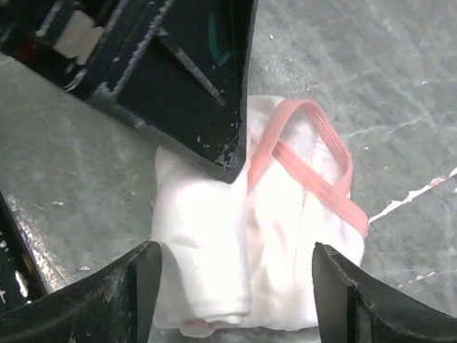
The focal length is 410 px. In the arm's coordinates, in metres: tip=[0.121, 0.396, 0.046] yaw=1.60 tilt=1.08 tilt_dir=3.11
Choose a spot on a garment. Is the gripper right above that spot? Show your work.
Garment: pixel (238, 230)
Spot straight below the gripper: (236, 253)
Error right in the image ≈ 0.000 m
Error up in the image ≈ 0.010 m
Image right, in the arm's axes = (cos(yaw), sin(yaw)) = (cos(1.60), sin(1.60)) = (-0.029, 1.000)
Image up, in the arm's axes = (-sin(yaw), cos(yaw)) = (-1.000, -0.029)
Move = error right × image right + error up × image up = 0.000 × (-0.029, 1.000) + 0.010 × (-1.000, -0.029) = (-0.010, 0.000) m
Goal = tip + move = (0.121, 0.396) + (-0.010, 0.000) = (0.111, 0.396) m
Distance to move = √((-0.010)² + 0.000²) = 0.010 m
Lined up (within 0.02 m)? 0.010 < 0.02, so yes
